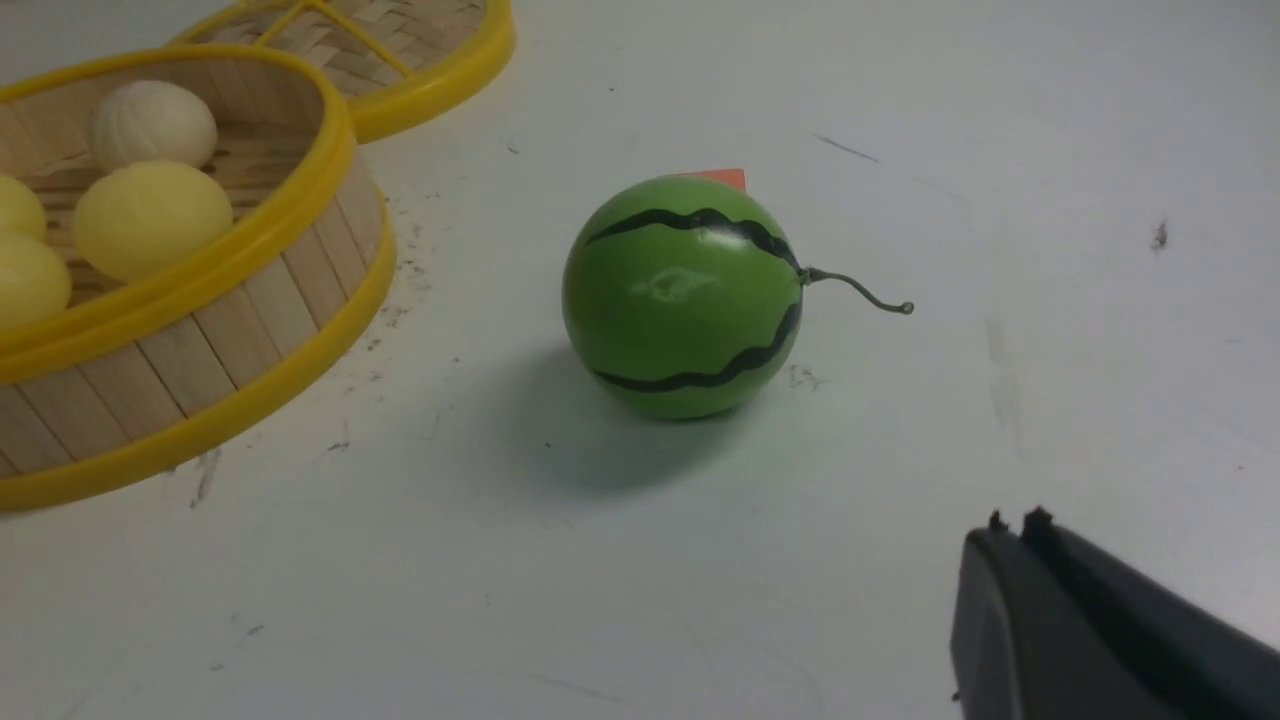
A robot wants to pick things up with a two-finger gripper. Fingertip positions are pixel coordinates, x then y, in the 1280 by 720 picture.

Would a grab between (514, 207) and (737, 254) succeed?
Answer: No

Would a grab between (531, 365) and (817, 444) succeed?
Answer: No

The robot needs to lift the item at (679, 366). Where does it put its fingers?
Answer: [[536, 319], [829, 282]]

